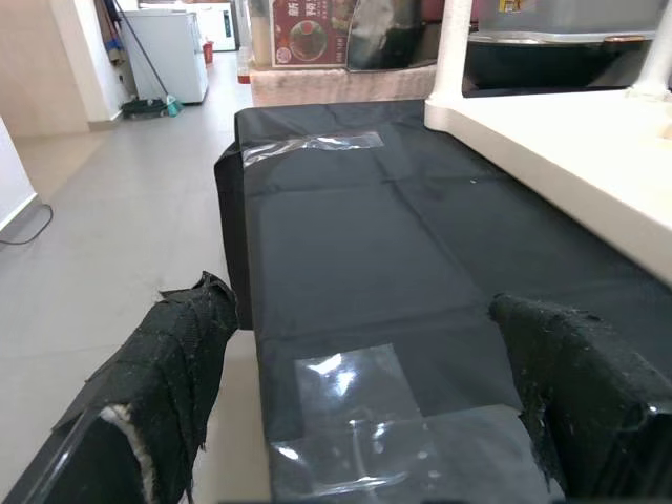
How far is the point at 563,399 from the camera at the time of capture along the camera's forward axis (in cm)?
7.6

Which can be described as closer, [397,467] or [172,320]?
[172,320]

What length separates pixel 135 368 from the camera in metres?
0.07

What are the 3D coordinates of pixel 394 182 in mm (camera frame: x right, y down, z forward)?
(52, -67, 399)

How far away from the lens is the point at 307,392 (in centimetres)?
20.0

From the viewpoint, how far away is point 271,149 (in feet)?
1.56

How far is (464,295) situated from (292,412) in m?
0.12

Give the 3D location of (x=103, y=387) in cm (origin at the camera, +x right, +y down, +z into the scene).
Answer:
(-3.4, 1.9, 6.2)

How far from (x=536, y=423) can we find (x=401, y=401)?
115 millimetres

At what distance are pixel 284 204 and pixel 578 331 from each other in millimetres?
304

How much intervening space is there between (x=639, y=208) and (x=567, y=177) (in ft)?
0.22

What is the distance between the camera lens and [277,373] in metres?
0.21

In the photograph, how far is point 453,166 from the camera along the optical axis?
0.43 metres

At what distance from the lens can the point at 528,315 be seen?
90mm

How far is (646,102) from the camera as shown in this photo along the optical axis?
576 millimetres

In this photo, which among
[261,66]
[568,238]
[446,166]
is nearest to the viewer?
[568,238]

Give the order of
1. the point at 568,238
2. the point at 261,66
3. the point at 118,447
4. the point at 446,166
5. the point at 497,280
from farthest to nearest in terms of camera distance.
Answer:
the point at 261,66 > the point at 446,166 > the point at 568,238 > the point at 497,280 > the point at 118,447

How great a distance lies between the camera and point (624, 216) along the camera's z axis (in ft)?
1.01

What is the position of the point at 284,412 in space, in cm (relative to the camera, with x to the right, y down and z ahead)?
(-2.4, 7.1, 19.0)

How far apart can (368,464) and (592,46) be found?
0.76 metres

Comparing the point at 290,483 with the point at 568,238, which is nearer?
the point at 290,483

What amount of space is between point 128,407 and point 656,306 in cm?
28.3
